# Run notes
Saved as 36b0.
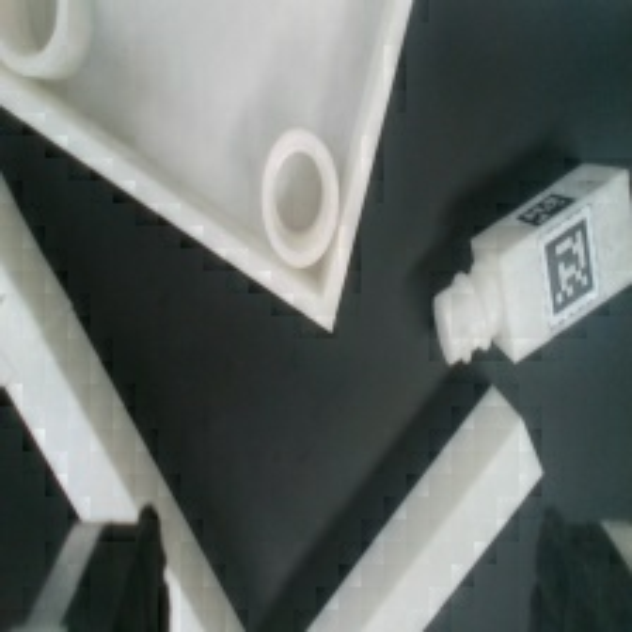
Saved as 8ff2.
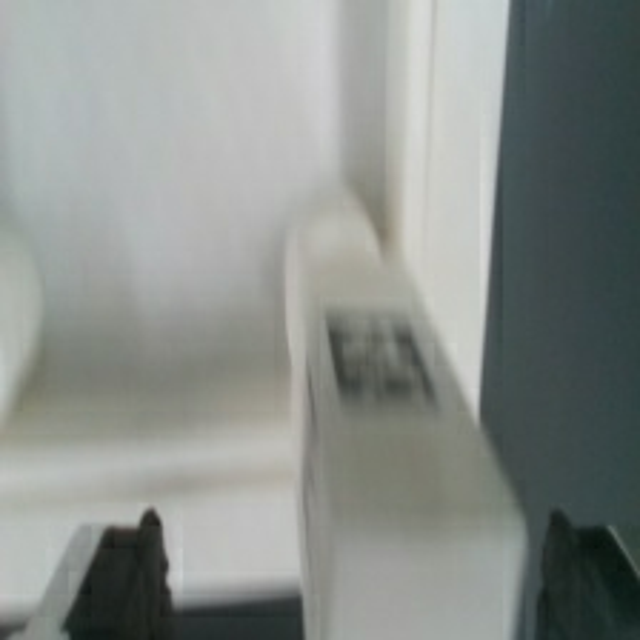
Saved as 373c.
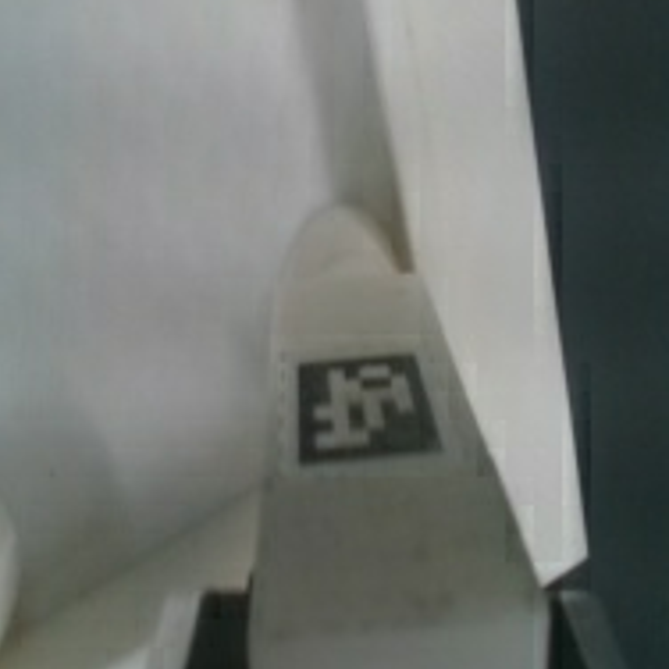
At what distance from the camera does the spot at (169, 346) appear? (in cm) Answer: 14.9
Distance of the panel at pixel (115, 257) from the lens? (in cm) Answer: 14.4
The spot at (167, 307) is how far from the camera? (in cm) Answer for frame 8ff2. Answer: 15.8
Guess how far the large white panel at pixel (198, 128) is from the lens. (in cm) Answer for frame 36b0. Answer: 20.6
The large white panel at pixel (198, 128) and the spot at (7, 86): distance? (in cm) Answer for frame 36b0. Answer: 7.4
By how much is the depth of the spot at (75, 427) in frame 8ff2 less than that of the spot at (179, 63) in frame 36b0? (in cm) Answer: 5.6
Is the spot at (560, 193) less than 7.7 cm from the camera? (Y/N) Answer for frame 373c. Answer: N
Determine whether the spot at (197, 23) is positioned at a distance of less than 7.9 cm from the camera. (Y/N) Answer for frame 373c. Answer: N
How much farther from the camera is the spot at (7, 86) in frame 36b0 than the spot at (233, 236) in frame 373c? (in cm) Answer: 2.9
